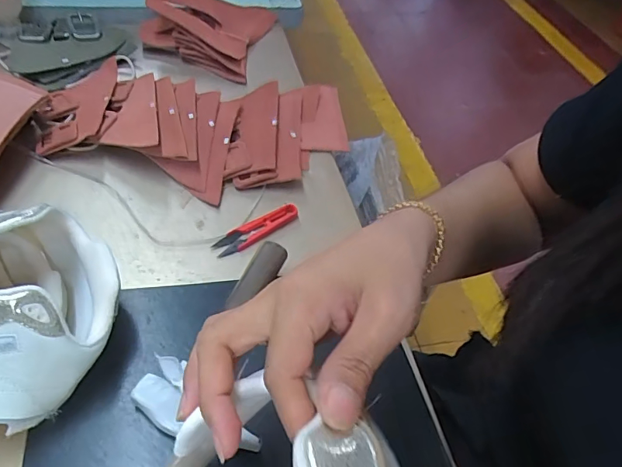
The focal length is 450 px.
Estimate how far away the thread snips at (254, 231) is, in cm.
47.9
